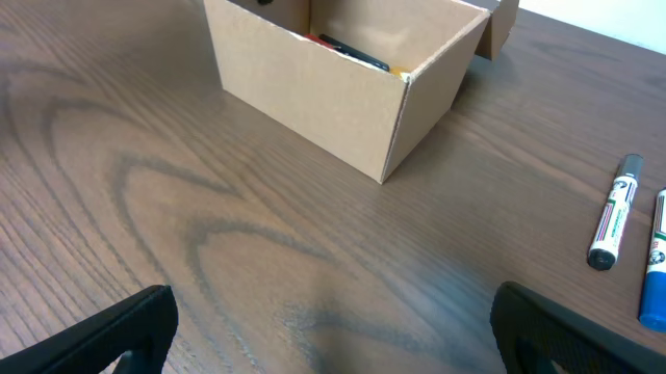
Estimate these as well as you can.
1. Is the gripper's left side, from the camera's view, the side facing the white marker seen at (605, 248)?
No
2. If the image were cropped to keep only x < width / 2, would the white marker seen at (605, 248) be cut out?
Yes
